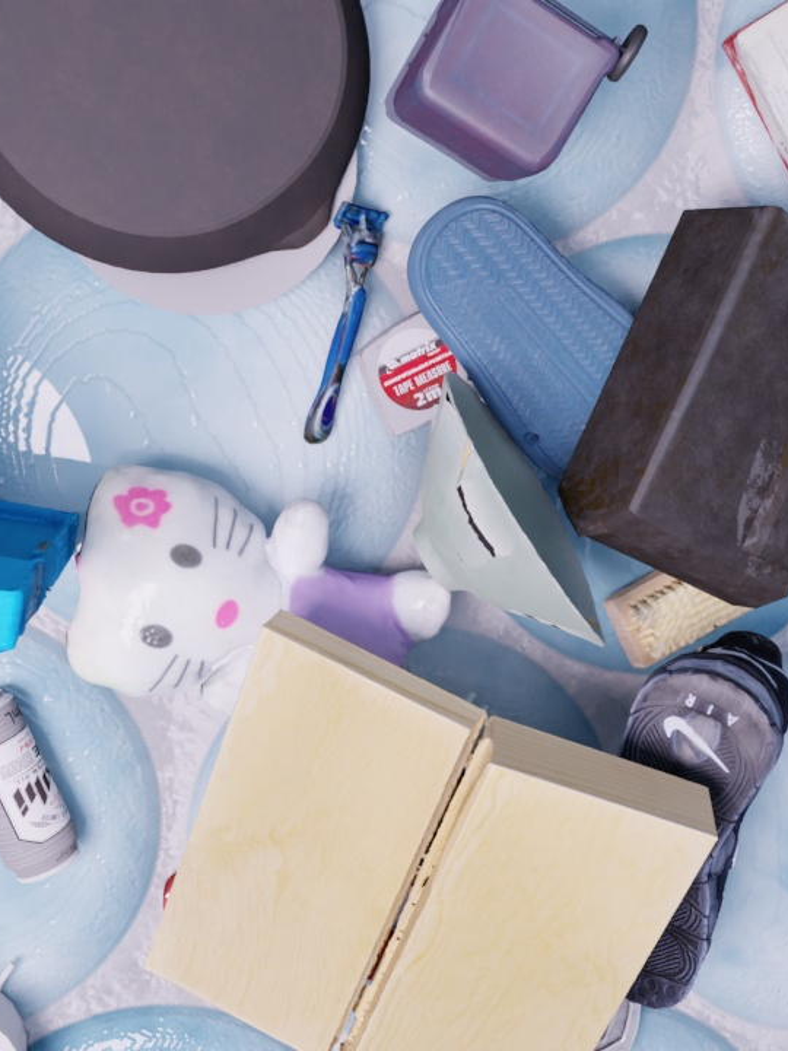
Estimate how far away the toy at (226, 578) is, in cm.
76.0
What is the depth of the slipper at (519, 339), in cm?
78.2
